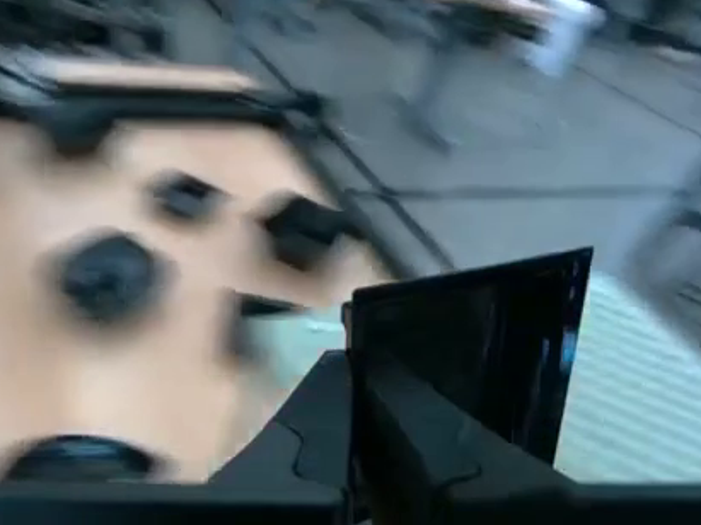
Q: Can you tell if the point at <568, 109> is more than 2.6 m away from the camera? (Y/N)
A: Y
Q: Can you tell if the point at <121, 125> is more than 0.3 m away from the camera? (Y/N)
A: Y
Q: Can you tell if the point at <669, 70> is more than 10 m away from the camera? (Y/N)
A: N
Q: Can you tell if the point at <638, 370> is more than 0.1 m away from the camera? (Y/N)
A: Y
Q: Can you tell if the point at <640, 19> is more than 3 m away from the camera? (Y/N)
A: Y
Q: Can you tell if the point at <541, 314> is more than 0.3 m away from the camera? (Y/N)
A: N
